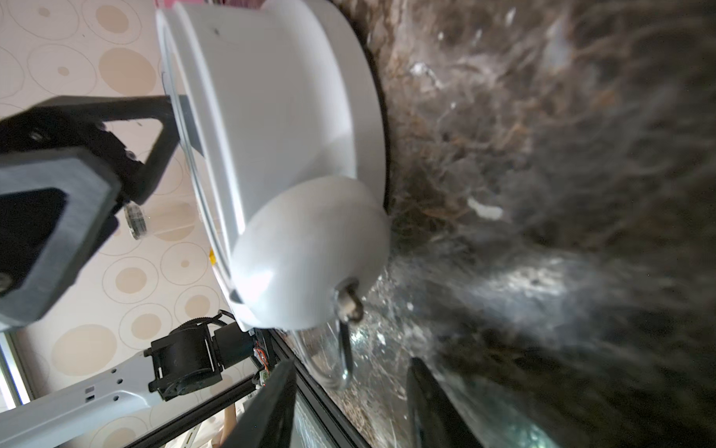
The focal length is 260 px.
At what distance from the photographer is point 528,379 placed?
7.0cm

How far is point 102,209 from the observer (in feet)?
0.324

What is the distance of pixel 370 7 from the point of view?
0.082 metres

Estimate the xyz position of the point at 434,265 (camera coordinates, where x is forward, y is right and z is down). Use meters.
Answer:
(0.087, 0.025, 0.013)

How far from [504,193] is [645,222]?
0.077 feet

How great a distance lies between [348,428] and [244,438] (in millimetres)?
165

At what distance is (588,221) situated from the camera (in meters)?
0.052

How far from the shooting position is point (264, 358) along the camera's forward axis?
1.382 ft

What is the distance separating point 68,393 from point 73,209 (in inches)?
16.02

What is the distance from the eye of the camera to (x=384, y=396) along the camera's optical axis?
140 mm

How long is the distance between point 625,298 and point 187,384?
482 mm

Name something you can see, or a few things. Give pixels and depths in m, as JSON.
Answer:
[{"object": "marble", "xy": [585, 193], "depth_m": 0.051}]

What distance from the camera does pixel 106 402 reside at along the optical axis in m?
0.330

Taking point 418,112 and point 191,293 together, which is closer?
point 418,112

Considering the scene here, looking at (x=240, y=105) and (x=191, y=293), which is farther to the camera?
(x=191, y=293)

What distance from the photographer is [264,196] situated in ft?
0.236

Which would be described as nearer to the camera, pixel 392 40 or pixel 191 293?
pixel 392 40

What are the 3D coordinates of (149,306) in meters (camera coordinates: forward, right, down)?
(0.627, -0.511, 0.187)
